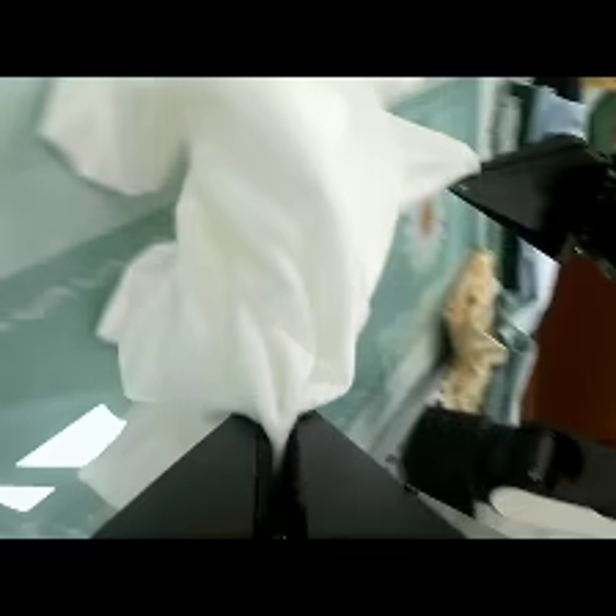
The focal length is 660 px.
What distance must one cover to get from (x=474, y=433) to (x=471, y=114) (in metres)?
0.37

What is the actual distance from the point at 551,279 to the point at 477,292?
23.1cm

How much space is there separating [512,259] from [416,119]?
0.37 meters

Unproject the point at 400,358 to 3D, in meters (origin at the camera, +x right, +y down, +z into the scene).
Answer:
(0.117, 0.041, 0.677)

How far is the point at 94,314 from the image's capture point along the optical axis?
12.49 inches

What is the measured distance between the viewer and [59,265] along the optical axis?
11.62 inches

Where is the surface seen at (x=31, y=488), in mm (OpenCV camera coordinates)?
(-115, 77, 299)

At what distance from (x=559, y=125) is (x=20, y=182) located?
762 mm

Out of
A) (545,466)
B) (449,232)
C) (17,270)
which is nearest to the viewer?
(17,270)

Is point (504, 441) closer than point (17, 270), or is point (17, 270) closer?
point (17, 270)

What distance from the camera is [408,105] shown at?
60.0cm

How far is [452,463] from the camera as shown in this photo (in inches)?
24.92

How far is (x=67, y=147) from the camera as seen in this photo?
0.29 metres

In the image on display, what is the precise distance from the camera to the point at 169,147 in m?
0.33

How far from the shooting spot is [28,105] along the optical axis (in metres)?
0.27

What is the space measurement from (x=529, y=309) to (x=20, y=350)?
73.1cm

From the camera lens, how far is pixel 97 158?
11.95 inches

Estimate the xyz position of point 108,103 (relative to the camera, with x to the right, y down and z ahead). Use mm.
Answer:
(-81, -99, 301)

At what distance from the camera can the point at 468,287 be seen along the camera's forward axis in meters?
0.82

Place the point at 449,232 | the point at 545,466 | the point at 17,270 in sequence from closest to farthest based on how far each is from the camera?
the point at 17,270
the point at 545,466
the point at 449,232

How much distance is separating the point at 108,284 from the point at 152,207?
0.156ft

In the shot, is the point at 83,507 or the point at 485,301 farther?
the point at 485,301
